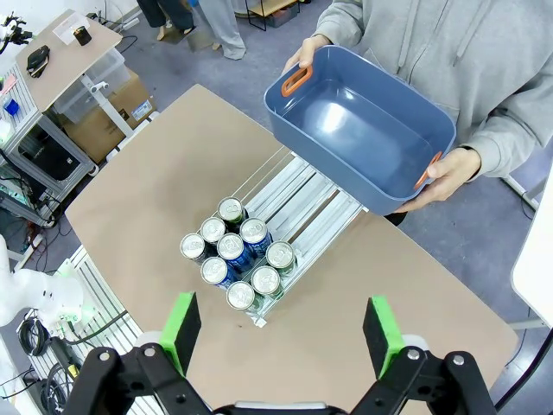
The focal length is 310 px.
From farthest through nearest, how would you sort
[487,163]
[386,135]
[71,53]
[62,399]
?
[71,53] > [62,399] > [386,135] > [487,163]

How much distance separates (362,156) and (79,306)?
91.1cm

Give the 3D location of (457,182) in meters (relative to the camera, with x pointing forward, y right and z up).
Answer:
(0.418, 0.278, 0.048)

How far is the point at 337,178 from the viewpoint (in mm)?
488

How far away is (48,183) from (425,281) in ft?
6.633

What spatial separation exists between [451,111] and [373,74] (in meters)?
0.177

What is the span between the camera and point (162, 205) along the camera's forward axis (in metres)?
0.782

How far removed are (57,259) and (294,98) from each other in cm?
197.3

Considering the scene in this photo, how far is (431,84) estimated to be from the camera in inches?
19.18

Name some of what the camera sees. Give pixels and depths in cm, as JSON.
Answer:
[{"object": "cans", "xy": [234, 250], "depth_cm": 57.3}, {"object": "dispenser", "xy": [306, 202], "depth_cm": 73.7}]

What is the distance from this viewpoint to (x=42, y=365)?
774 mm

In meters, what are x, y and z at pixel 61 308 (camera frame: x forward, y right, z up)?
(0.745, -0.641, -0.282)

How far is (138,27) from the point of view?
2.492 m

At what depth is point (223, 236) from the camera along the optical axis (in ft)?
1.911

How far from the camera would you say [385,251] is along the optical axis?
0.681 m

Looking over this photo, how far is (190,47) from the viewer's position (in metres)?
2.227

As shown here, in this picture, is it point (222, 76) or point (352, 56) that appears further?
point (222, 76)

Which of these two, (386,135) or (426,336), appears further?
(426,336)
